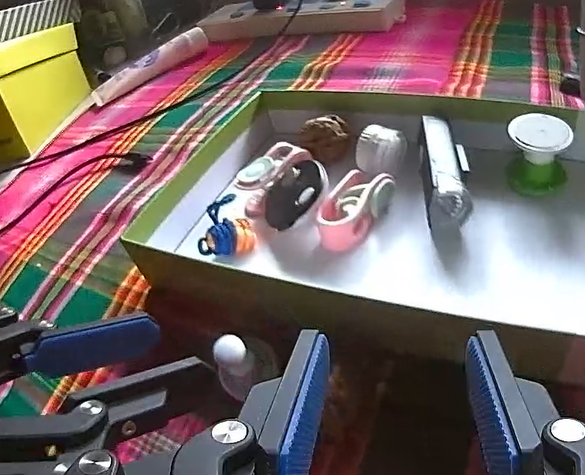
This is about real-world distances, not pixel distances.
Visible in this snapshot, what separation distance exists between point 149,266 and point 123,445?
0.087 metres

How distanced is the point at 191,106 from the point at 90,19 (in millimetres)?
339

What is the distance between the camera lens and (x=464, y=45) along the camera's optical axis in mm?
373

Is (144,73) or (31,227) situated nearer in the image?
(31,227)

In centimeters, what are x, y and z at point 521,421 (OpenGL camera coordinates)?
(4.2, -3.6, -7.4)

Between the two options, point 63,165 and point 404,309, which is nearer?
point 404,309

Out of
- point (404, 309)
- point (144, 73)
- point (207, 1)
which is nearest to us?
point (404, 309)

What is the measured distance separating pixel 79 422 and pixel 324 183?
0.159m

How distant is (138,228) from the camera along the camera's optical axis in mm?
228

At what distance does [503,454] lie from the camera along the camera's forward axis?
0.232ft

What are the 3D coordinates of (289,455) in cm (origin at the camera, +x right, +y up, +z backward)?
(-0.2, -4.0, -7.8)

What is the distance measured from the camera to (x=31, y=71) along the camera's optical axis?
43.6 centimetres

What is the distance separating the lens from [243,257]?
23.9 cm

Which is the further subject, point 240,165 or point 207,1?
point 207,1

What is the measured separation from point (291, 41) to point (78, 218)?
0.945 feet

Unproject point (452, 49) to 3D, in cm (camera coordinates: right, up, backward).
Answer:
(13.8, 16.9, -37.0)

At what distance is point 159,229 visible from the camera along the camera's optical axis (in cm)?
24.2

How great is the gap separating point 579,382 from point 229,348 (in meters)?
0.130

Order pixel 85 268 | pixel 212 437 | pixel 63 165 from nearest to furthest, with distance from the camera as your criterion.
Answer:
pixel 212 437, pixel 85 268, pixel 63 165

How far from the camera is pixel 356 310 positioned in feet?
0.538

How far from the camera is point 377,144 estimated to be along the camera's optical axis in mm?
240

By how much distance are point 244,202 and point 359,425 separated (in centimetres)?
15.3

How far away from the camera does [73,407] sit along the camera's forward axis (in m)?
0.121
